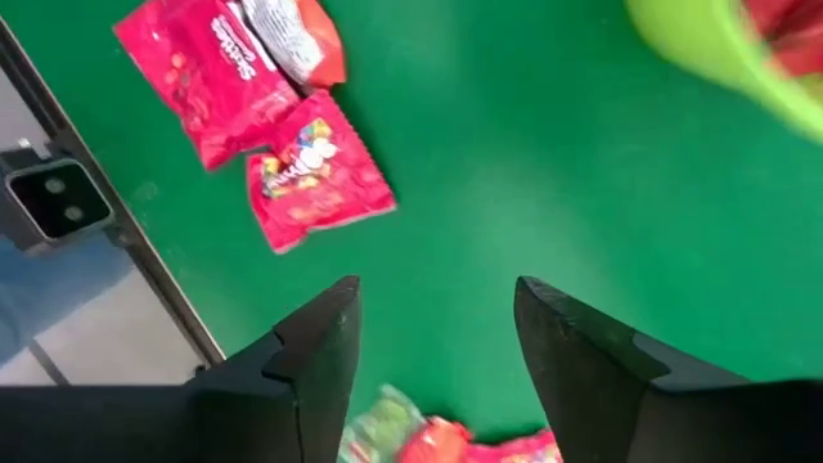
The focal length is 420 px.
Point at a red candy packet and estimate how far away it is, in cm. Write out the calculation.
Pixel: (318, 188)
Endpoints: (281, 120), (334, 225)
Size in the image = √((334 - 281)² + (225 - 120)²) = 118 px
Real size ≈ 6.3 cm
Distance from the camera = focal length × real size / size in the image = 420 × 6.3 / 118 = 22.4 cm
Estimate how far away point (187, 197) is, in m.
0.262
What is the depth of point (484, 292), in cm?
24.7
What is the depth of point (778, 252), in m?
0.206
